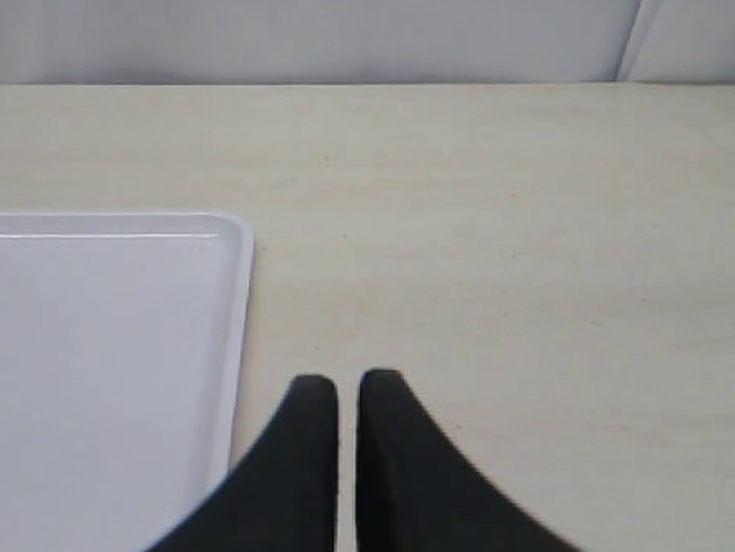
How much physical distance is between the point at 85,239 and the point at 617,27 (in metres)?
0.430

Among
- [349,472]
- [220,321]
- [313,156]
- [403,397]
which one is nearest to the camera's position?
[403,397]

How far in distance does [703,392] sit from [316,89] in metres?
0.397

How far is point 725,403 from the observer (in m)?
0.381

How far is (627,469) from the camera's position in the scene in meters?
0.347

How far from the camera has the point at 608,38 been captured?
63.9 centimetres

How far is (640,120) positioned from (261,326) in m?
0.365

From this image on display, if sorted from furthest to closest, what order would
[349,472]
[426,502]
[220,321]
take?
[220,321]
[349,472]
[426,502]

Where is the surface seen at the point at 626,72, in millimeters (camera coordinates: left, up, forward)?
(-203, 160, 647)

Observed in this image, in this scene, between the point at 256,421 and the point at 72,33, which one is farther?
the point at 72,33

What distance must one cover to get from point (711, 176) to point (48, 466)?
447mm

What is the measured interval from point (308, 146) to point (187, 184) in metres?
0.098

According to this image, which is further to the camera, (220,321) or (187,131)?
(187,131)

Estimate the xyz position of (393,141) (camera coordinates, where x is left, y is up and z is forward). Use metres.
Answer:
(-0.019, 0.098, 0.588)

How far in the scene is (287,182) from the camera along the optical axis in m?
0.534

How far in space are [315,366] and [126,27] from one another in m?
0.381

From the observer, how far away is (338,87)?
2.187 feet

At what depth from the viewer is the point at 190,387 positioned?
14.74 inches

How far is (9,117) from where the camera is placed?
606 millimetres

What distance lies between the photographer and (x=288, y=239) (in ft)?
1.567

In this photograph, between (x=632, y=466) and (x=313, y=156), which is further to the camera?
(x=313, y=156)

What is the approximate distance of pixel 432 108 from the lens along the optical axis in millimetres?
637

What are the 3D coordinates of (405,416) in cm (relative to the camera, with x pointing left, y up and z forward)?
(-0.5, -1.7, 10.1)
